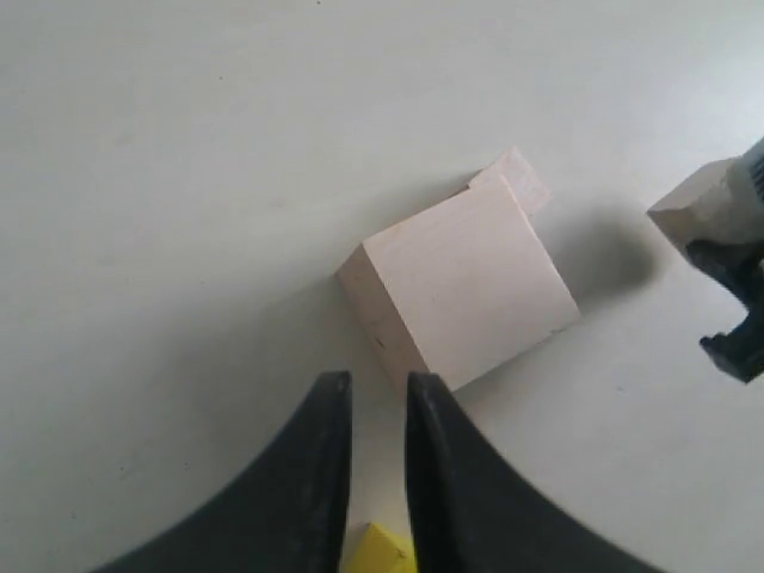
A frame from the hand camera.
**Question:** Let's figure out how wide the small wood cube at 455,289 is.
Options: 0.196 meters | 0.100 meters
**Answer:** 0.100 meters

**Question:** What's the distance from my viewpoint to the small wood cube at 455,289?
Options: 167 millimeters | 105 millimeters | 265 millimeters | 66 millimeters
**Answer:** 265 millimeters

